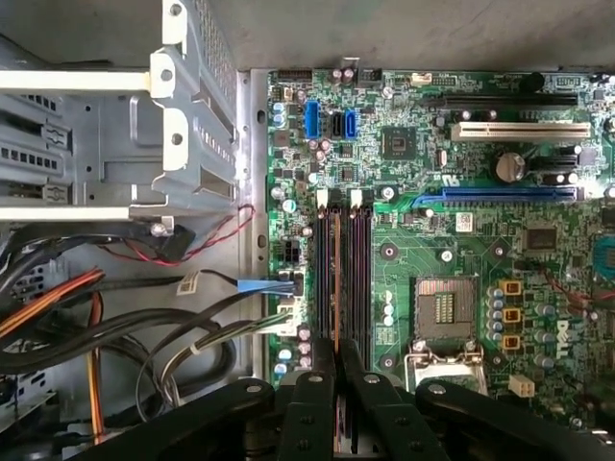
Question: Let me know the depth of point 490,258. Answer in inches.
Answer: 10.1 inches.

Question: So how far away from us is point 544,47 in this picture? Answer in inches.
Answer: 8.8 inches.

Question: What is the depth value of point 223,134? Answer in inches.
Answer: 7.8 inches.

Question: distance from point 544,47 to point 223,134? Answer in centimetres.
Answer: 19.6 centimetres.

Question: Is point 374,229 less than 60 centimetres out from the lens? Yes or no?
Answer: Yes.

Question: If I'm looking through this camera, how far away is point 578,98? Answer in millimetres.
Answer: 255 millimetres.

